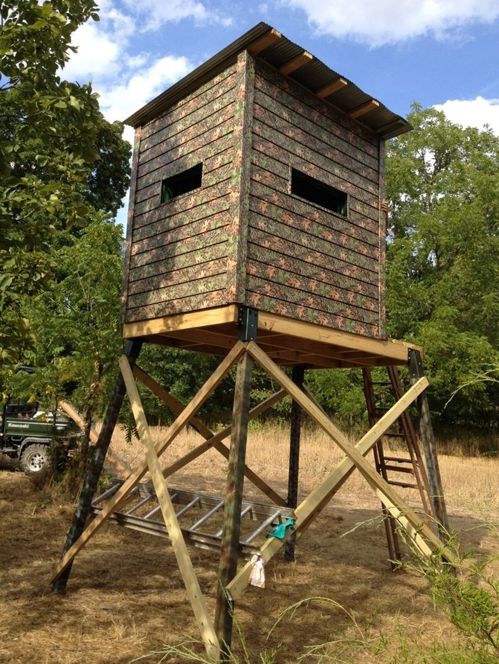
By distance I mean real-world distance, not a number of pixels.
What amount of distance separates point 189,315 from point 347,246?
2.33m

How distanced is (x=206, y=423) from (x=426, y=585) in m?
25.1

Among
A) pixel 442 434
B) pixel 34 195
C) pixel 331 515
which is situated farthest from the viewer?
pixel 442 434

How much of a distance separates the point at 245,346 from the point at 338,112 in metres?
3.68

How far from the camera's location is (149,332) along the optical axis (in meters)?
6.68

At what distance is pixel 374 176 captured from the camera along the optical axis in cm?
766

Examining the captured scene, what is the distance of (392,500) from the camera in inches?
250

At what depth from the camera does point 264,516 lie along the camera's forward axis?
241 inches

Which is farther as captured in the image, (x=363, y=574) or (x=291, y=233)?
(x=363, y=574)

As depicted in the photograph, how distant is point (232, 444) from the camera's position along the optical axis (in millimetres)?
5336

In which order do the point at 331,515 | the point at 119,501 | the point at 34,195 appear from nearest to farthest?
the point at 34,195, the point at 119,501, the point at 331,515

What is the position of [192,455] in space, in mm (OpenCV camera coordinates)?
(-746, 1625, 7168)

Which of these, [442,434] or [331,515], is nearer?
[331,515]

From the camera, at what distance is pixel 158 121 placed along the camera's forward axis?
7426mm

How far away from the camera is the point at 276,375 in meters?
5.72

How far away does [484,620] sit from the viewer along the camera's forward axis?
2.15m

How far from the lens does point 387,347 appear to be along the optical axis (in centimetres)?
732

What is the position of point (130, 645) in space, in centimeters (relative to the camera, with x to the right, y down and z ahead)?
(-111, 294, 509)

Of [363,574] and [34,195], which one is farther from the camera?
[363,574]

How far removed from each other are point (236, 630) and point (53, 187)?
4.83 m

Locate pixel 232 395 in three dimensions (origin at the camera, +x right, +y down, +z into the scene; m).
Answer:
(-1.05, 3.86, 32.97)

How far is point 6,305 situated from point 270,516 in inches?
136

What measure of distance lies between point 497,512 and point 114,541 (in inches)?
346
